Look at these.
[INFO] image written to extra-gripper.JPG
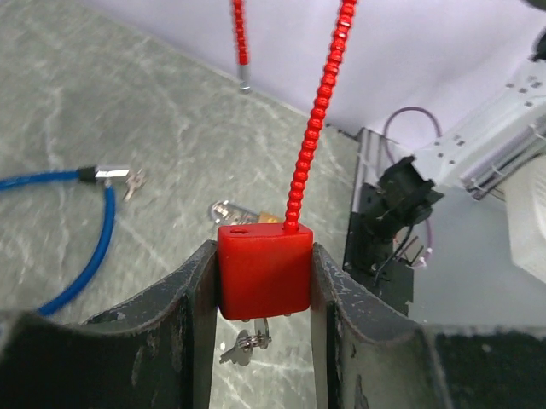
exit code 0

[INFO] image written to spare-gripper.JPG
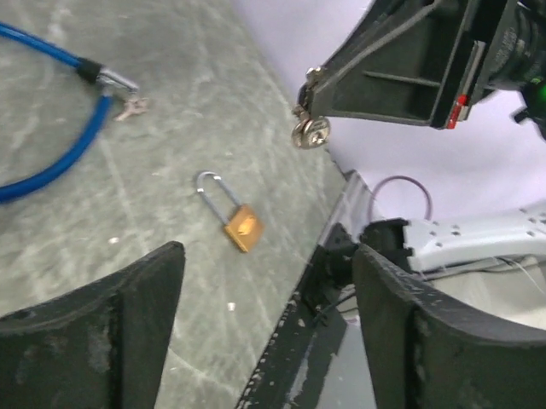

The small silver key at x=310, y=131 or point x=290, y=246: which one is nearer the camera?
small silver key at x=310, y=131
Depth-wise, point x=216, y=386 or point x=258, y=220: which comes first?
point x=216, y=386
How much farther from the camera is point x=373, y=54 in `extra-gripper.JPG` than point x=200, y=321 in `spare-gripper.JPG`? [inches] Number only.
12.0
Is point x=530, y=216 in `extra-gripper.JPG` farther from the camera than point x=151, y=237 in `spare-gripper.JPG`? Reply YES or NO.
YES
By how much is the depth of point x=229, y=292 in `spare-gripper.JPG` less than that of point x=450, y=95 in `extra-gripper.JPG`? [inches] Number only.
11.0
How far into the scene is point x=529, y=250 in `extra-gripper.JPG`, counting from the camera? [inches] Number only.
27.2
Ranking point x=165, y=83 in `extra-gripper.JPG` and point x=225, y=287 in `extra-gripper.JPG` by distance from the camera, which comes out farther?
point x=165, y=83 in `extra-gripper.JPG`
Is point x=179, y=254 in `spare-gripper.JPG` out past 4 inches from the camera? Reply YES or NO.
YES
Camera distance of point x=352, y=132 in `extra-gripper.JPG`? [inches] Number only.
33.3
